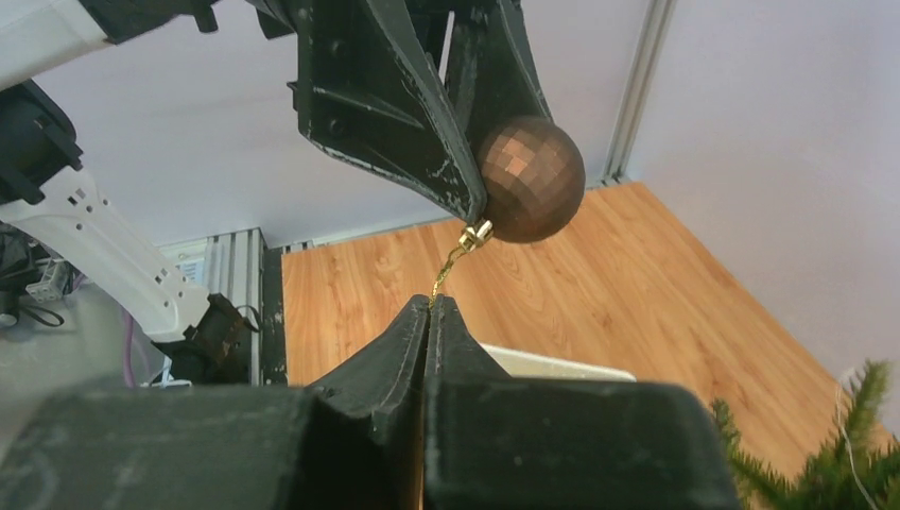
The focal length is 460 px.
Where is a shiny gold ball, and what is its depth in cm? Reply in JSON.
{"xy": [530, 156], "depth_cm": 15.4}
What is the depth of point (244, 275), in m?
0.751
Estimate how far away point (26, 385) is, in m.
0.621
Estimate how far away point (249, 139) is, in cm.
71.8
